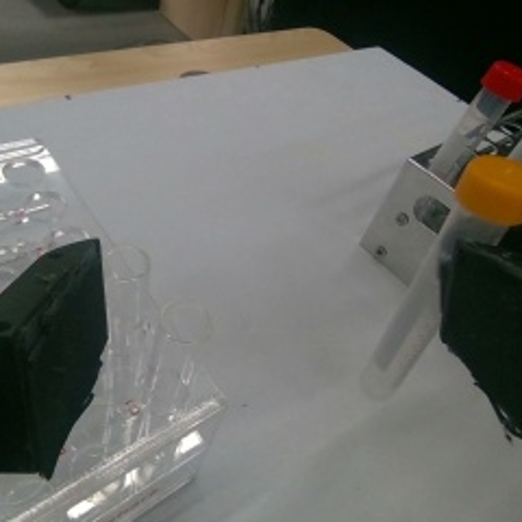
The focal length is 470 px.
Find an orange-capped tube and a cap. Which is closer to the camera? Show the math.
Orange-capped tube: at (499, 185), depth ≈ 12.7 cm
Cap: at (505, 81), depth ≈ 23.2 cm
Depths: 12.7 < 23.2
Answer: orange-capped tube
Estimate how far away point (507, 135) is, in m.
0.32
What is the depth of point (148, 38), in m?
2.02
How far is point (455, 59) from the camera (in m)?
0.96
